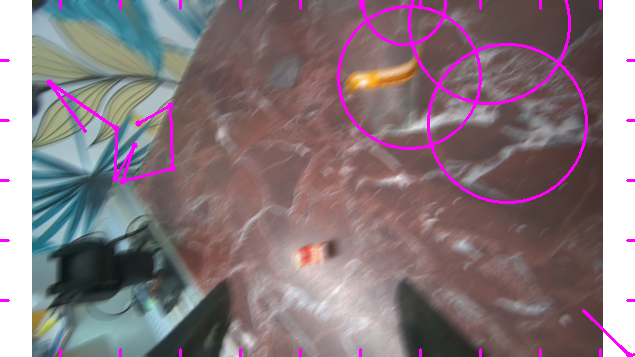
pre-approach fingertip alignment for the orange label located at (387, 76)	0.057 m right and 0.083 m up
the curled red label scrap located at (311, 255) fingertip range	0.202 m
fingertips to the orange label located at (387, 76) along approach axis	0.110 m
